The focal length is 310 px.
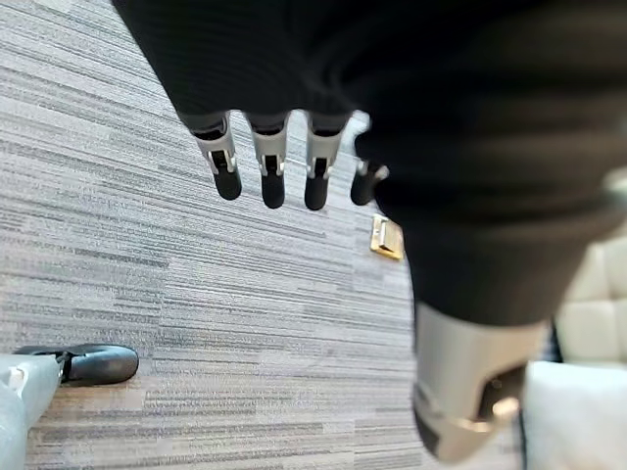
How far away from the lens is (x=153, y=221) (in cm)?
59.5

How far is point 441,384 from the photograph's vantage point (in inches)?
2.59

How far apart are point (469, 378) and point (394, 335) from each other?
0.813m

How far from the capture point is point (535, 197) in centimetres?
4.6

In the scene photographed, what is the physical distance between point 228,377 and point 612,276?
1242mm

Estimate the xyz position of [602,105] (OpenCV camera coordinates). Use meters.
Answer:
(0.041, -0.022, 0.044)

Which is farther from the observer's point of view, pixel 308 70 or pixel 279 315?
pixel 279 315

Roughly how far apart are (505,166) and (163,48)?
0.245 feet

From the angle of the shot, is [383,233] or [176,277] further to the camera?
[383,233]

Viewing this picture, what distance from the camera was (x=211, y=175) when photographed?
66.3cm

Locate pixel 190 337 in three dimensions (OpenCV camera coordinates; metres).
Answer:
(-0.247, 0.161, 0.591)

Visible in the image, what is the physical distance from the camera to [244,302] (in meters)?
0.651

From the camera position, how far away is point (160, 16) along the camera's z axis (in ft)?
0.198

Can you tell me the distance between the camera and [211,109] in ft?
0.298

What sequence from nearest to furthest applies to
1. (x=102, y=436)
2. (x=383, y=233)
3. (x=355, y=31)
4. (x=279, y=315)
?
(x=355, y=31)
(x=102, y=436)
(x=279, y=315)
(x=383, y=233)

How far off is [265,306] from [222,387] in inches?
6.87

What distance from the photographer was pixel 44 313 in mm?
501

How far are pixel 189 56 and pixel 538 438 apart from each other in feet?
4.233

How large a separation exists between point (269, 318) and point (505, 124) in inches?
26.07

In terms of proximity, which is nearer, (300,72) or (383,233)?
(300,72)

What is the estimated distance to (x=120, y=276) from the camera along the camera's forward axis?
55.5 cm

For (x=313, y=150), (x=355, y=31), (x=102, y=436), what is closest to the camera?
(x=355, y=31)

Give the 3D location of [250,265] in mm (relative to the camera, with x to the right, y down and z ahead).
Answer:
(-151, 27, 671)
